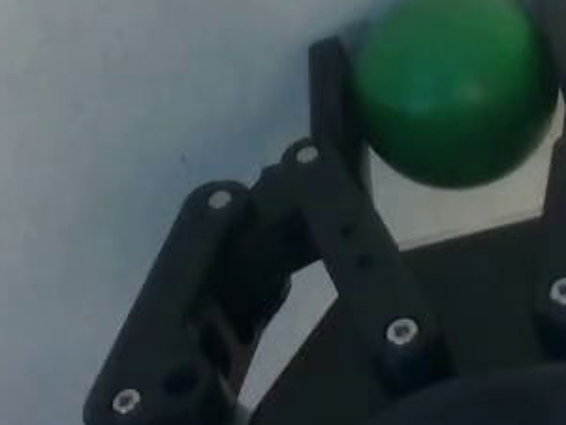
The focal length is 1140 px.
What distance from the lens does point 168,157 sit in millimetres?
280

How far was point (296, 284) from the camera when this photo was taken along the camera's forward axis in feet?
1.013

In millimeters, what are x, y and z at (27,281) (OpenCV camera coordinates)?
(-68, 18, 308)

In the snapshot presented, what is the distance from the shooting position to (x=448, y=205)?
29.7 centimetres

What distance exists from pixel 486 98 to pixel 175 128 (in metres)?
0.084

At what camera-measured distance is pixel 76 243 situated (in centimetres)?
29.9

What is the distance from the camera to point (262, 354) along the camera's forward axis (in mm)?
330

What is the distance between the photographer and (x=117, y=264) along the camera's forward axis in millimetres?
304

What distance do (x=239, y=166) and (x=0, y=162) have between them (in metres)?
0.058

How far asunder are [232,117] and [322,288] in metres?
0.062

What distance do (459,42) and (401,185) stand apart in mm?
70

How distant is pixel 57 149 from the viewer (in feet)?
0.915

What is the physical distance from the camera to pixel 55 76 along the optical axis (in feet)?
0.869

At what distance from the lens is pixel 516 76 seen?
0.729ft

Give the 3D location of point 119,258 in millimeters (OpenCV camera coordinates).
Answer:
(-43, 12, 302)

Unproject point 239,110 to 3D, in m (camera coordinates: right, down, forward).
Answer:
(-0.010, -0.024, 0.271)
